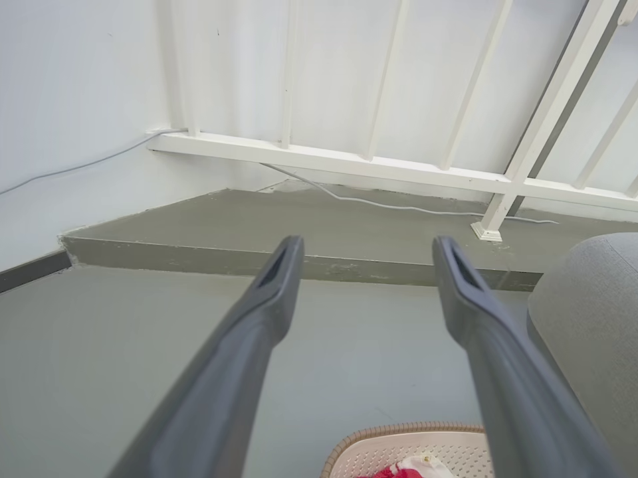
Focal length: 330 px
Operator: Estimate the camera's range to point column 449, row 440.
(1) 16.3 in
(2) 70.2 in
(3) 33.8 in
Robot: (1) 16.3 in
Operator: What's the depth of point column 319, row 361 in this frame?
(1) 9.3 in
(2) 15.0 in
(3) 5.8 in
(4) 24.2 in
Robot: (4) 24.2 in
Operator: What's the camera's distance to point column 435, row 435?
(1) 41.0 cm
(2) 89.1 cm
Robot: (1) 41.0 cm
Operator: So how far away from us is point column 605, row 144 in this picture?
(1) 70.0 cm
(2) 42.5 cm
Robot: (1) 70.0 cm
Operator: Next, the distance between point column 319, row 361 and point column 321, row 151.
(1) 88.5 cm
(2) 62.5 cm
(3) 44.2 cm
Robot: (3) 44.2 cm
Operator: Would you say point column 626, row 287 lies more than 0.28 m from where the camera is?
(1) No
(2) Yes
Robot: (2) Yes
